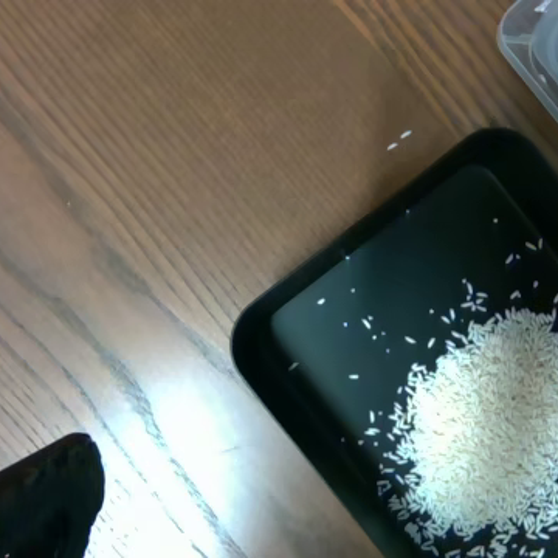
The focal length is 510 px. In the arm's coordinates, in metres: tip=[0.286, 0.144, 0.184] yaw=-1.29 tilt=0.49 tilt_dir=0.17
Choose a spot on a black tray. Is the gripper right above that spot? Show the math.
Black tray: at (490, 202)
Where the gripper would land: (315, 351)
Gap right in the image: about 0.100 m
Gap up in the image: about 0.087 m
Image right, in the arm's axes = (cos(yaw), sin(yaw)) = (cos(-1.29), sin(-1.29)) = (0.277, -0.961)
Image up, in the arm's axes = (-sin(yaw), cos(yaw)) = (0.961, 0.277)
Move = gap right * image right + gap up * image up = 0.100 * (0.277, -0.961) + 0.087 * (0.961, 0.277) = (0.111, -0.072) m
New position = tip + move = (0.286, 0.144) + (0.111, -0.072) = (0.397, 0.072) m
Distance to move = sqrt(0.111^2 + (-0.072)^2) = 0.132 m
Lined up (within 0.02 m)? 0.132 >= 0.02, so no
